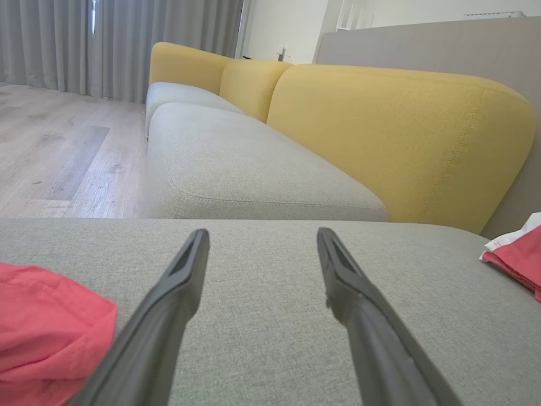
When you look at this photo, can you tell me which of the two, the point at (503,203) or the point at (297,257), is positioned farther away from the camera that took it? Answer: point at (503,203)
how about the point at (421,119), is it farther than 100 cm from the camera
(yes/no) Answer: No
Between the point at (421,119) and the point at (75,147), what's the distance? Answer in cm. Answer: 161.8
